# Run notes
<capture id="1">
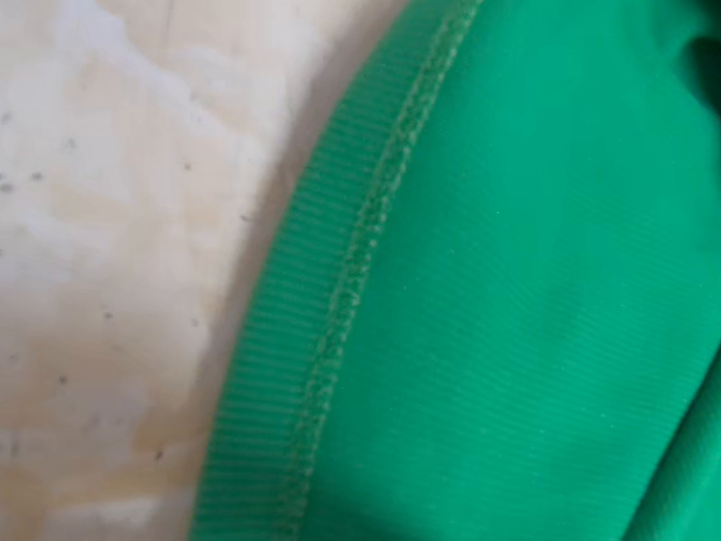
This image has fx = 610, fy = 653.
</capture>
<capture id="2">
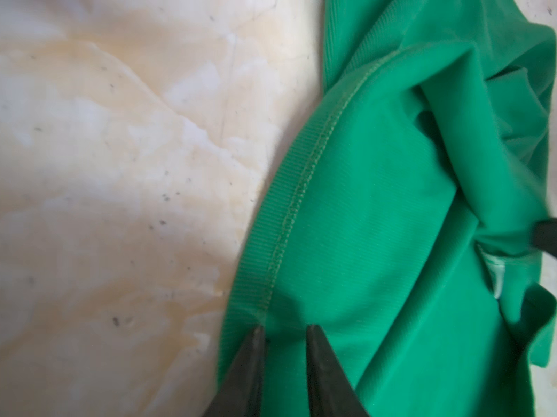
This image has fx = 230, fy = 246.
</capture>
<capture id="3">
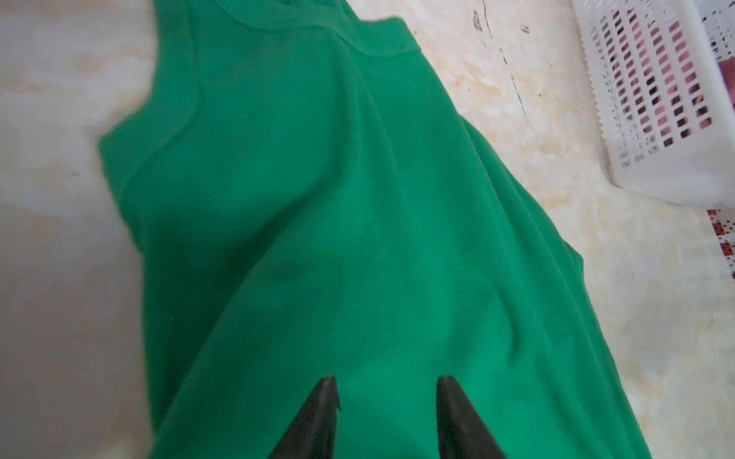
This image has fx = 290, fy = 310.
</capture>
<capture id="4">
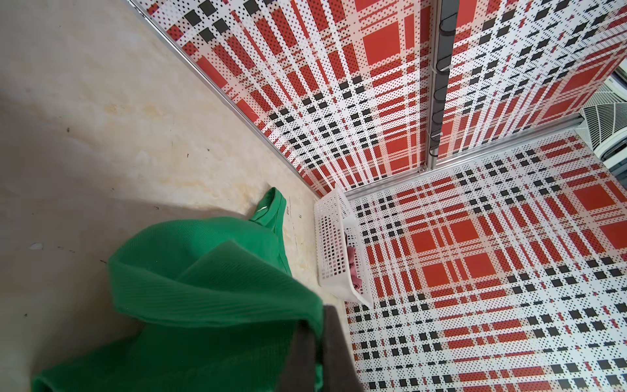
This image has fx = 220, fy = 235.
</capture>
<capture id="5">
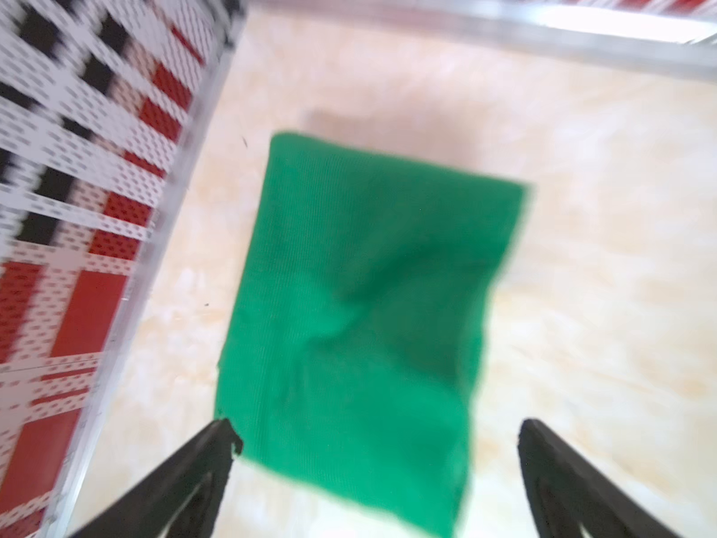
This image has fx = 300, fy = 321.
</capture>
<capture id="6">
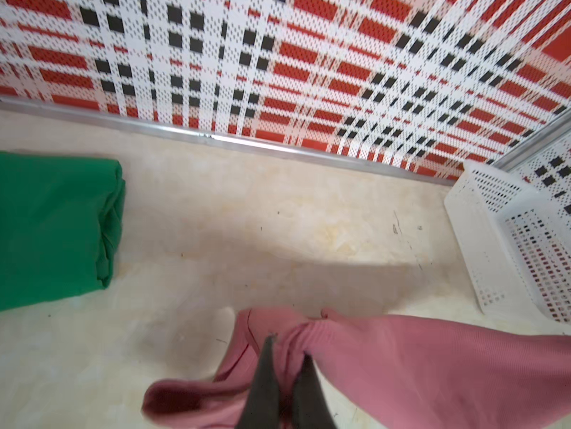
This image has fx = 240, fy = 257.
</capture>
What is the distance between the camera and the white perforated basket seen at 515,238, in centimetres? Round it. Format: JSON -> {"value_cm": 64}
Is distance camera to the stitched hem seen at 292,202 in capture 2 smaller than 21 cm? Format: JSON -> {"value": true}
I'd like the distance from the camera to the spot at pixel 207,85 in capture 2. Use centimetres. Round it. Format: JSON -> {"value_cm": 10}
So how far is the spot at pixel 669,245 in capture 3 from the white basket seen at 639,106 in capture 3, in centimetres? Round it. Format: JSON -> {"value_cm": 17}
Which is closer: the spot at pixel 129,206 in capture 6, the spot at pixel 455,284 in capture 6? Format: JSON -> {"value": "spot at pixel 129,206 in capture 6"}
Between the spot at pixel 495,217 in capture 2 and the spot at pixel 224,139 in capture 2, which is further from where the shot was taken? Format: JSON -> {"value": "spot at pixel 495,217 in capture 2"}
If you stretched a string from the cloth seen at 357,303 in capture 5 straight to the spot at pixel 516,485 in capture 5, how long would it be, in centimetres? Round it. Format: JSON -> {"value_cm": 13}
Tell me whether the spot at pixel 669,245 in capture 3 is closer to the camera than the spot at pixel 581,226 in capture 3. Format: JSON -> {"value": false}
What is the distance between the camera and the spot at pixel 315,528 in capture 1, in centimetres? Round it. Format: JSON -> {"value_cm": 9}
